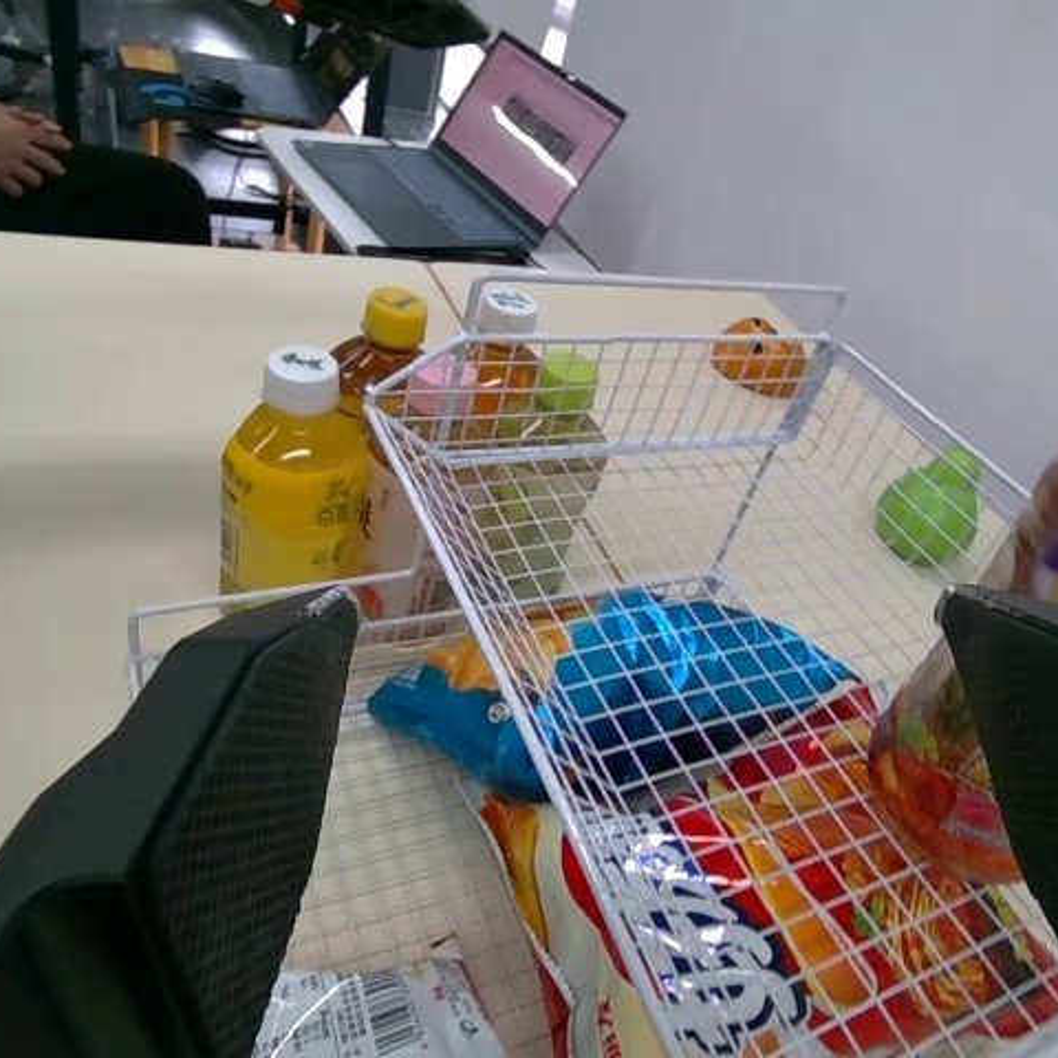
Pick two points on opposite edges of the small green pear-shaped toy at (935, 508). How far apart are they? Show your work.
Physical size ~ 6.2 cm
Endpoints: (911, 472), (962, 549)
Size in the image = sqrt((962 - 911)**2 + (549 - 472)**2) = 92 px
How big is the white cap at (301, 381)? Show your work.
Physical size ~ 2.8 cm
Endpoints: (265, 381), (338, 381)
Size in the image = 338 - 265 = 73 px
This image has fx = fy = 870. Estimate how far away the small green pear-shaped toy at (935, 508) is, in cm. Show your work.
Depth = focal length * physical size / size in the image = 870 * 6.2 / 92 = 58.6 cm
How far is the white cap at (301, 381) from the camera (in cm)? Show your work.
Depth = focal length * physical size / size in the image = 870 * 2.8 / 73 = 33.4 cm
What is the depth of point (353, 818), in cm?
34.8
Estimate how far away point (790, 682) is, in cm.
35.6
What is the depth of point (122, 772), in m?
0.061
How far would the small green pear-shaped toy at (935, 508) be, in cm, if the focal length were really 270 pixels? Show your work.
Depth = focal length * physical size / size in the image = 270 * 6.2 / 92 = 18.2 cm
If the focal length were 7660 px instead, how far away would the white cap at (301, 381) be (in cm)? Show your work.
Depth = focal length * physical size / size in the image = 7660 * 2.8 / 73 = 293.8 cm
